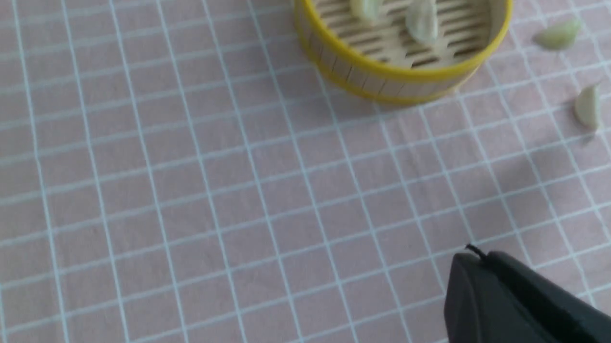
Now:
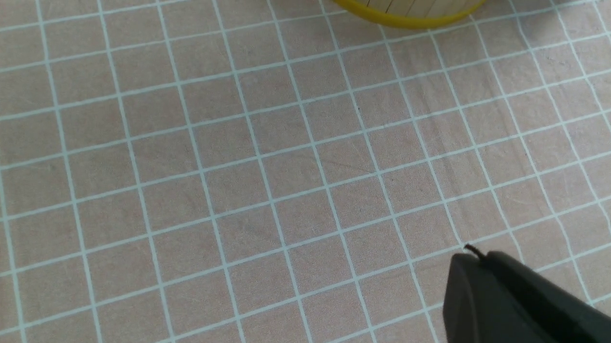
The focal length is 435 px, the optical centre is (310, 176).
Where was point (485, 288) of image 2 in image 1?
on the gripper
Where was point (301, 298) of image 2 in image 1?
[304, 340]
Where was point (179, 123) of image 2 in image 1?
[200, 190]
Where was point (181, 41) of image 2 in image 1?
[204, 119]
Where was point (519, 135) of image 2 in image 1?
[500, 195]
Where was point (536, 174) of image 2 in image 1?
[516, 231]
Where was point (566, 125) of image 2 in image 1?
[544, 186]
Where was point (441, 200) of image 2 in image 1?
[428, 255]
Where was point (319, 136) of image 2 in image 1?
[320, 199]
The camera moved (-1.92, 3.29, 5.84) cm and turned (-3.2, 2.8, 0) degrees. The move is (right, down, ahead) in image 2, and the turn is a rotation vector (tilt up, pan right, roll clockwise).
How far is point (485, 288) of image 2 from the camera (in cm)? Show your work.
In image 1: it moves with the camera, so can't triangulate
Depth by eye: about 9.3 cm
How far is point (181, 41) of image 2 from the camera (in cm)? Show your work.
In image 1: (204, 119)
Lens distortion: small
With the camera's turn undone = (204, 119) rotated by (3.2, -2.8, 0) degrees = (180, 93)
Parallax in y = 93 - 41 = 52 px
Pixels from centre = 93 - 176 = -83 px
Depth = (focal length * move down - pixels from centre * move ahead) / parallax = (435 * 3.29 - (-83) * 5.84) / 52 = (1431.15 - (-484.72)) / 52 = 1915.87 / 52 = 36.8 cm
